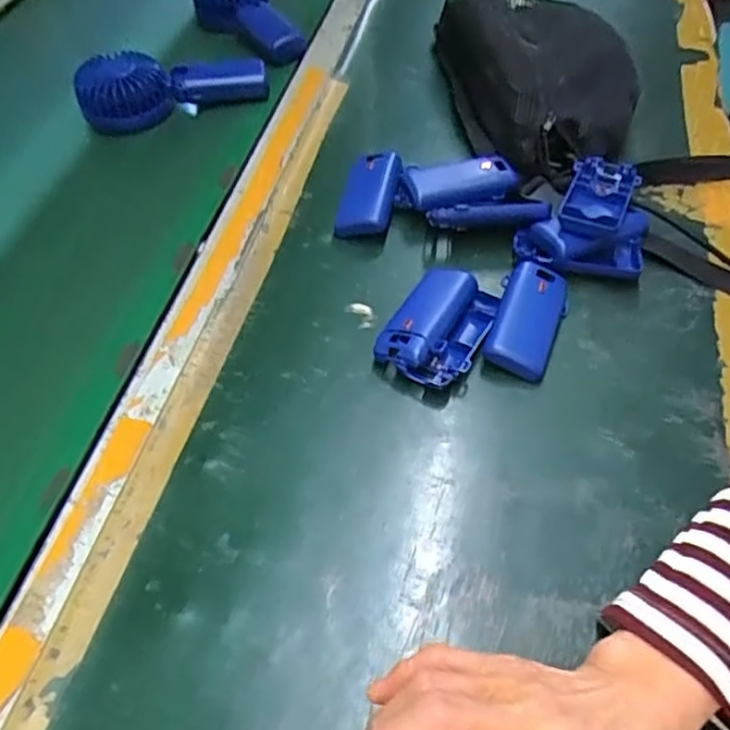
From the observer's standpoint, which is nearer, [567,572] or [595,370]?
[567,572]

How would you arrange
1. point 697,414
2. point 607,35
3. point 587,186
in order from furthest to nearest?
1. point 607,35
2. point 587,186
3. point 697,414

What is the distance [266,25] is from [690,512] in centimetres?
67.7

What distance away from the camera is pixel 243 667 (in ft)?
1.09

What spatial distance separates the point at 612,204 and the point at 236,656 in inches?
16.33

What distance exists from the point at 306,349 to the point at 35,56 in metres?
0.78

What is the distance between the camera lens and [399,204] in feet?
1.79

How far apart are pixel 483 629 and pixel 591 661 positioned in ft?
0.20

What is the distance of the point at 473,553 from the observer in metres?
0.36

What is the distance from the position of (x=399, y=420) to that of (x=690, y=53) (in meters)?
0.60

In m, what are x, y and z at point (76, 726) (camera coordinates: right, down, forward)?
(-0.140, 0.176, 0.318)

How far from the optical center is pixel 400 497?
0.39 m

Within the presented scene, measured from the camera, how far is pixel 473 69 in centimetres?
60.5

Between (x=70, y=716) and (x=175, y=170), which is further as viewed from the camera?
(x=175, y=170)

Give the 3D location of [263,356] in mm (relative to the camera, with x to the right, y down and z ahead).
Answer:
(-71, -6, 455)

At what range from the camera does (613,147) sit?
0.58m

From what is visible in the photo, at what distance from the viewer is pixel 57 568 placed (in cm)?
36.7

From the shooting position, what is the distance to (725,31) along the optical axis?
5.097ft

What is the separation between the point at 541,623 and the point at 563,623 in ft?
0.04

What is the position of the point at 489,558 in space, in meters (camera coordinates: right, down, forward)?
(0.070, 0.109, 0.363)

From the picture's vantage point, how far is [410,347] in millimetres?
431

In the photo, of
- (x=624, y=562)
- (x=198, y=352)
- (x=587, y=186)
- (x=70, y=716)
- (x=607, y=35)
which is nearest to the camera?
(x=70, y=716)

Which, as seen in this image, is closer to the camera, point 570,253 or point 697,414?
point 697,414
